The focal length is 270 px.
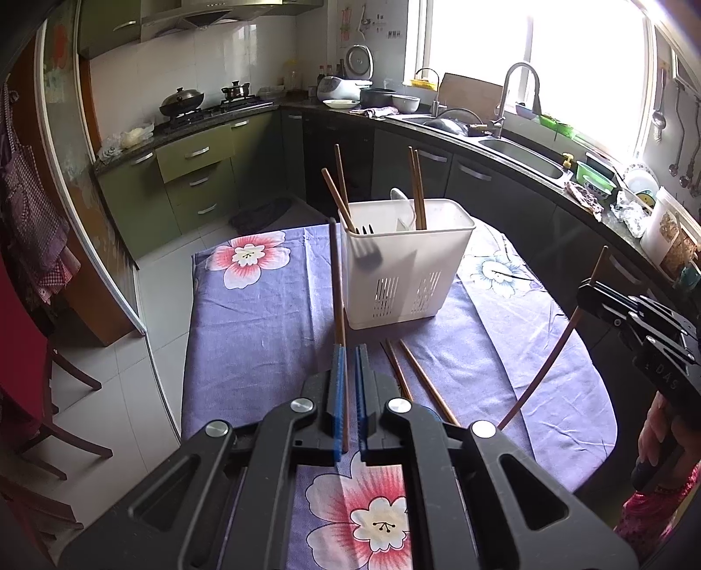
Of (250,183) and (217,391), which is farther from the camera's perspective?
(250,183)

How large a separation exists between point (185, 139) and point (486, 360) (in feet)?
5.568

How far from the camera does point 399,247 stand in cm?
26.6

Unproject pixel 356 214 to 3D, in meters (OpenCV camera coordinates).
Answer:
(0.009, -0.082, 0.295)

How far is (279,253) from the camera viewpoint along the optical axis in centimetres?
48.0

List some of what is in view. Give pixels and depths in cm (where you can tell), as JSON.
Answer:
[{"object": "table", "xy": [263, 333], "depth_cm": 36.0}, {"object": "white utensil holder", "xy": [437, 258], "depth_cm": 29.1}, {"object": "sink", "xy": [522, 153], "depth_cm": 93.7}, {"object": "brown chopstick", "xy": [338, 298]}]

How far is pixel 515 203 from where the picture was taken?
2.444ft

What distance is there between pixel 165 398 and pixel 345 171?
1.466 m

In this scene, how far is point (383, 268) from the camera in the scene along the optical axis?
0.285 meters

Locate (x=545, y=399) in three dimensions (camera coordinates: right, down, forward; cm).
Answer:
(27.8, 15.7, 27.9)

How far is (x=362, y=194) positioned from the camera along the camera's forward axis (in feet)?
4.543

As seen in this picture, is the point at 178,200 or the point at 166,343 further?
the point at 178,200

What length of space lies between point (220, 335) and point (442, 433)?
357mm

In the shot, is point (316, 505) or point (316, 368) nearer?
point (316, 505)

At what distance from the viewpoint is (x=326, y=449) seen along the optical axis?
0.223 ft

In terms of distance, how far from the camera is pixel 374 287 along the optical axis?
0.307m

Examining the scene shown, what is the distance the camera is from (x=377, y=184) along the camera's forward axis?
4.084 ft

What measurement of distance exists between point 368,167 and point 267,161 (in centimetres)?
89.2
